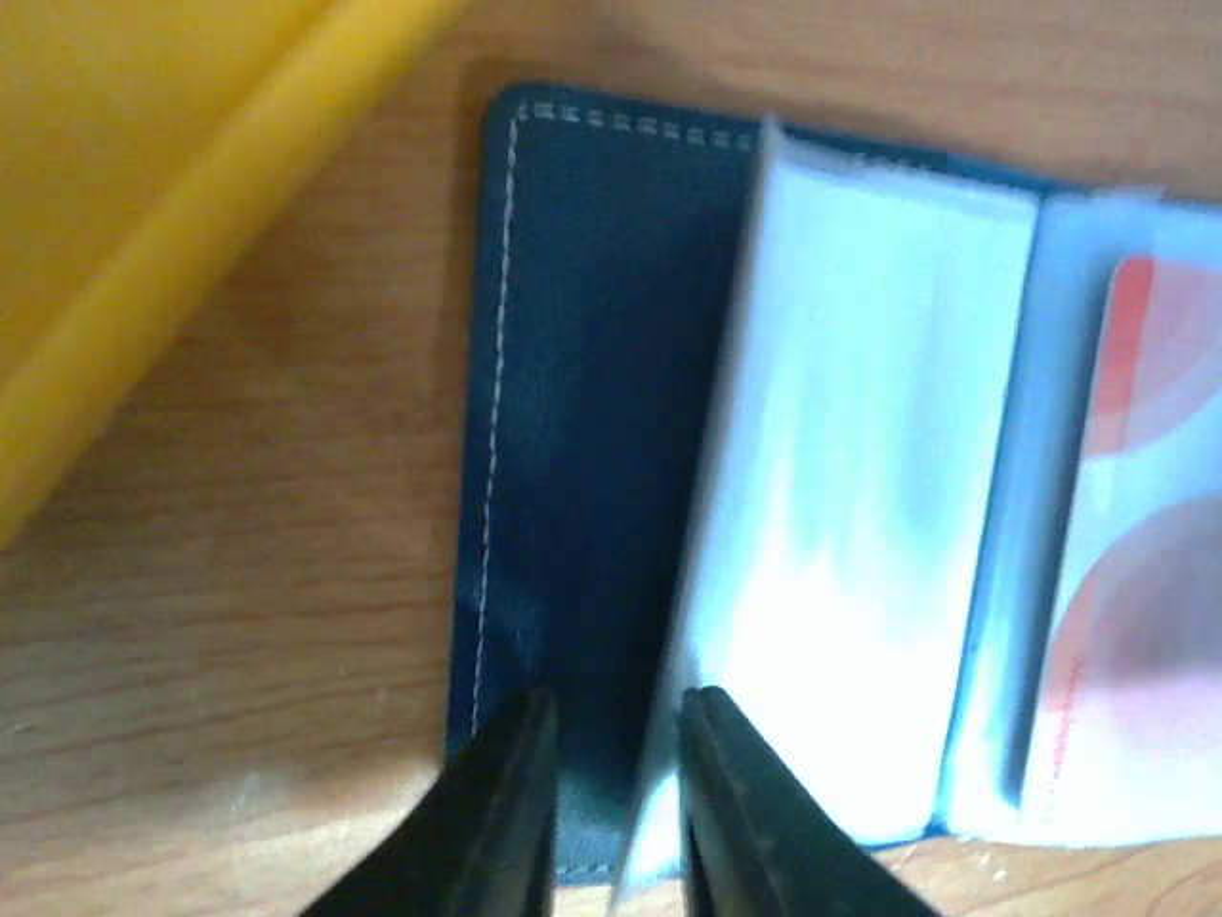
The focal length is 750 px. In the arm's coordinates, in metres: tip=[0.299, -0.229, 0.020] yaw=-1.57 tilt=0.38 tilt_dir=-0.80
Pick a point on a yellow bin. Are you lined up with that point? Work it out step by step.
Yellow bin: at (163, 123)
Spot straight below the gripper: (599, 705)
Gap right in the picture ≈ -0.047 m
Gap up in the picture ≈ 0.073 m
Picture right, in the arm's axes = (cos(yaw), sin(yaw)) = (cos(-1.57), sin(-1.57)) = (0.001, -1.000)
Picture up, in the arm's axes = (-sin(yaw), cos(yaw)) = (1.000, 0.001)
Move = gap right × picture right + gap up × picture up = -0.047 × (0.001, -1.000) + 0.073 × (1.000, 0.001) = (0.073, 0.047) m
Goal = tip + move = (0.299, -0.229) + (0.073, 0.047) = (0.372, -0.182) m
Length of the move = √(0.073² + 0.047²) = 0.087 m
Lined up (within 0.02 m)? 0.087 ≥ 0.02, so no
